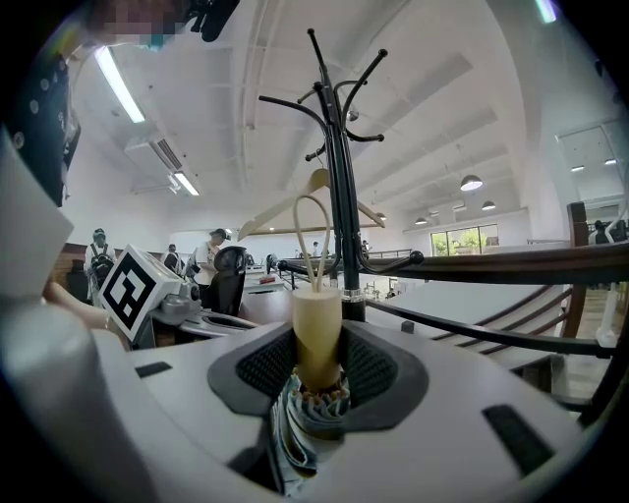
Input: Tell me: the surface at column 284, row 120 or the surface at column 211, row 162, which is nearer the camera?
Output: Going with the surface at column 284, row 120.
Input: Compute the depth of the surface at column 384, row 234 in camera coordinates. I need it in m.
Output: I'd estimate 5.00 meters.
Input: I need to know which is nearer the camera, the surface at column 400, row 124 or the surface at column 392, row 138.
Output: It's the surface at column 400, row 124.
